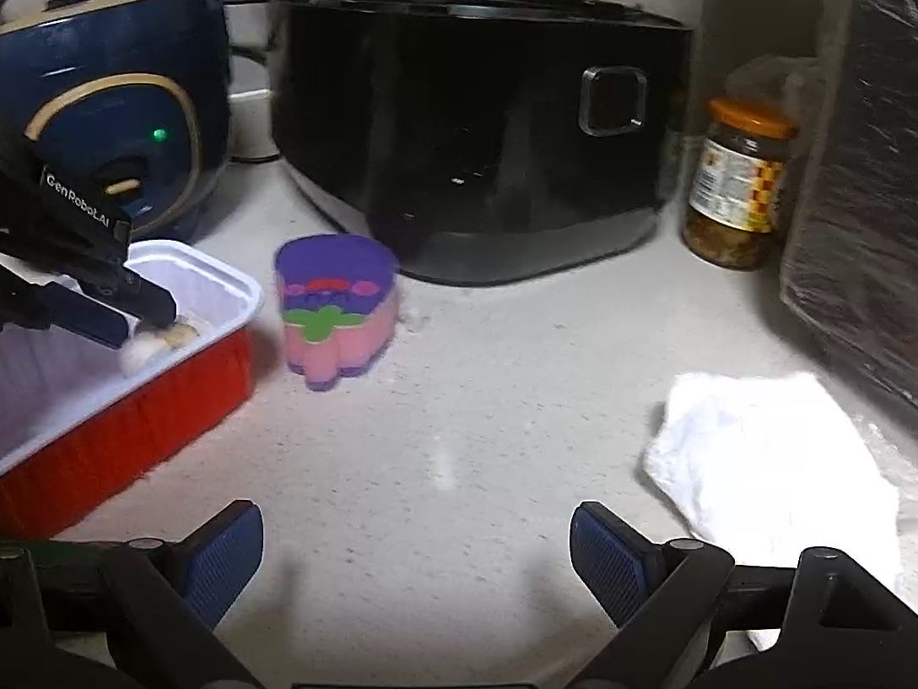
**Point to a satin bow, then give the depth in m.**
I don't see the satin bow anywhere in the frame.

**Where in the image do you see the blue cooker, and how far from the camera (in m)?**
<94, 102>, 0.317 metres

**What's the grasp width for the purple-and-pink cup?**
about 0.063 metres

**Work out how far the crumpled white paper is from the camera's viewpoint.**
about 0.230 metres

